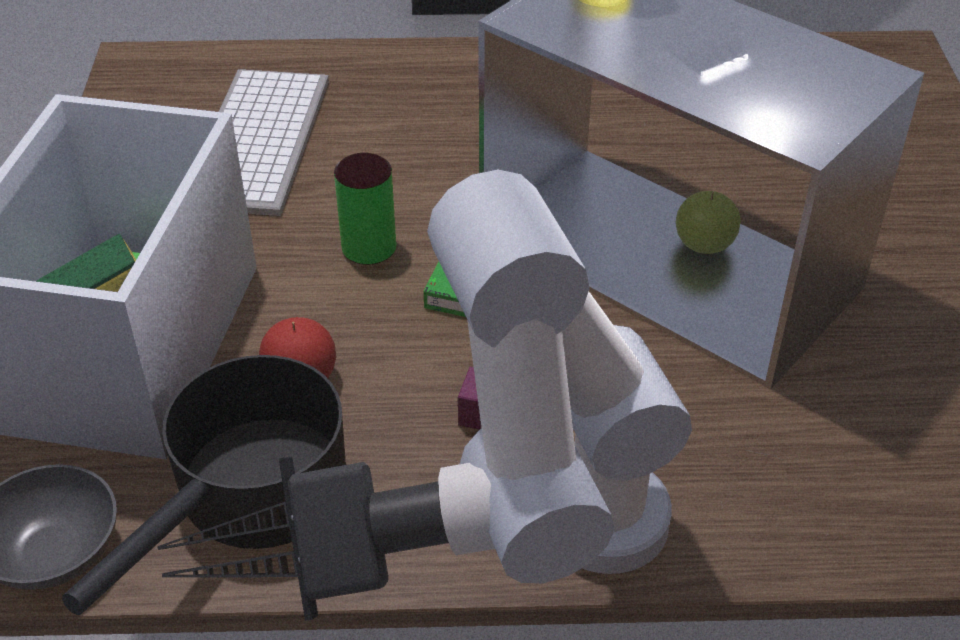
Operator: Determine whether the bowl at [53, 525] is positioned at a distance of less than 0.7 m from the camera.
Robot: no
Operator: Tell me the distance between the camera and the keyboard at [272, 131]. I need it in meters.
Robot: The keyboard at [272, 131] sits about 1.69 m away.
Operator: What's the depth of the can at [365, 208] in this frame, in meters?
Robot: I'd estimate 1.46 m.
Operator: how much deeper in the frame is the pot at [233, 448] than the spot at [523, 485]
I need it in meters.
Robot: Roughly 0.34 m farther from the camera.
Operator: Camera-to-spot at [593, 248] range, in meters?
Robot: The camera is 1.53 m from the spot at [593, 248].
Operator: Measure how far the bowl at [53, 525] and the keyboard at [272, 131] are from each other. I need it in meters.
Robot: Roughly 0.65 m in a straight line.
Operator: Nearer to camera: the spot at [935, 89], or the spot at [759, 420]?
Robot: The nearer one is the spot at [759, 420].
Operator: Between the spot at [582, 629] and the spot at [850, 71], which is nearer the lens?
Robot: It's the spot at [850, 71].
